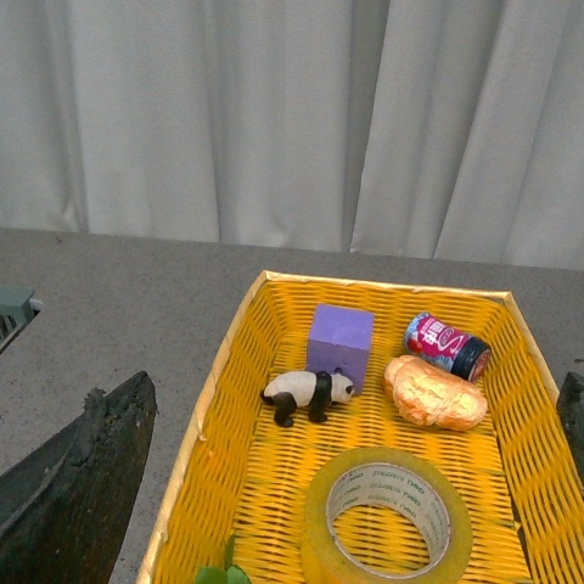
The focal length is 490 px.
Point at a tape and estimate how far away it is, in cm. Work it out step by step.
Position in the image: (387, 477)
Endpoints: (305, 515), (469, 515)
Size in the image = 469 - 305 = 164 px
True size ≈ 11.1 cm
Distance = focal length × true size / size in the image = 490 × 11.1 / 164 = 33.2 cm
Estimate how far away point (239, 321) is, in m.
0.475
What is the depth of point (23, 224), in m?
0.758
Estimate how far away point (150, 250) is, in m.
0.723
